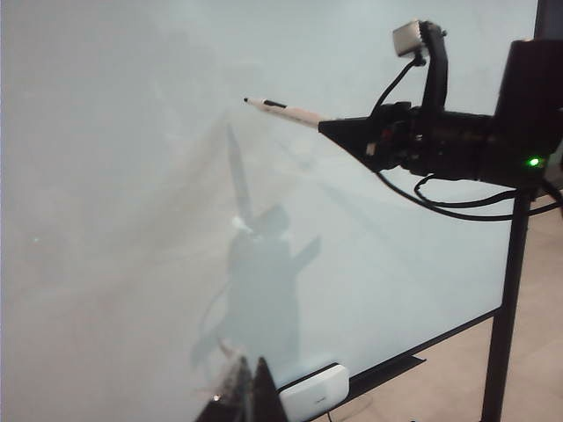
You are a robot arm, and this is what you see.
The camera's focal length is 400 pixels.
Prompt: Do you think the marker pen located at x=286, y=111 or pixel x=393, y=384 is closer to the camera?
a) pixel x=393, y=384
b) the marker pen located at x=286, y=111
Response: b

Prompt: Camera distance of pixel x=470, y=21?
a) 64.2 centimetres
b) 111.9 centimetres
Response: a

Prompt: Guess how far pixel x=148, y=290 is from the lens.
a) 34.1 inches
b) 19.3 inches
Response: b

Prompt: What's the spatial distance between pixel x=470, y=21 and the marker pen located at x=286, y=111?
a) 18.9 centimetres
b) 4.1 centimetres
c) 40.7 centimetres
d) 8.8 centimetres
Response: c

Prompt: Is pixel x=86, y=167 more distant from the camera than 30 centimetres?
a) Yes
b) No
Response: a

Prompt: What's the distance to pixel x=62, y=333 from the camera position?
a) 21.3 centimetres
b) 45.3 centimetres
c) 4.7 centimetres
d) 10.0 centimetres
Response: b

